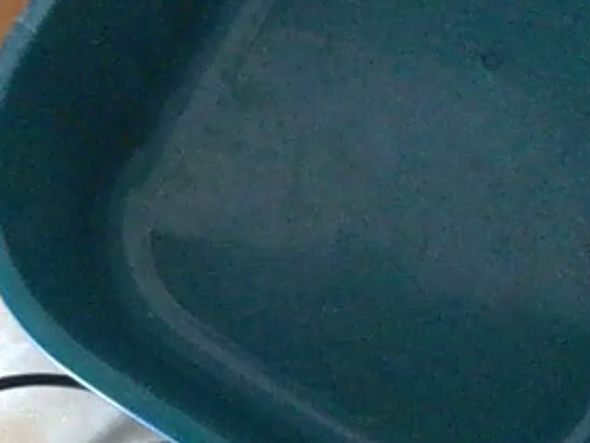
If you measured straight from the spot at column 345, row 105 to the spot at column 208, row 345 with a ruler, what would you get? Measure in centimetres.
7.2 cm
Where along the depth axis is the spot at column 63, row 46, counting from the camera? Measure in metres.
0.172 m
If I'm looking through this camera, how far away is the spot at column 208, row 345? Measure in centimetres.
20.9 cm
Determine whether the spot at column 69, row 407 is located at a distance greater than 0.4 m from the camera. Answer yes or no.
no
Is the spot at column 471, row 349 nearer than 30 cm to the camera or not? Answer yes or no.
yes
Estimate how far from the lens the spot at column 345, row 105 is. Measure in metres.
0.225 m
